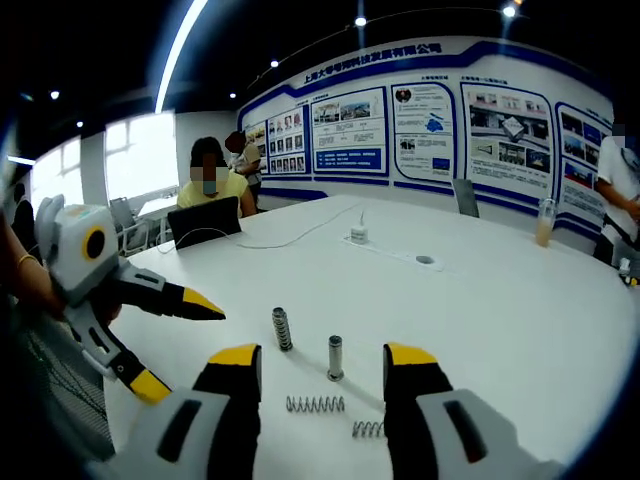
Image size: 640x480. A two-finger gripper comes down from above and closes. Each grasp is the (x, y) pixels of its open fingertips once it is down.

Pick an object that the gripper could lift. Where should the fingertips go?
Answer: [[324, 351], [348, 368]]

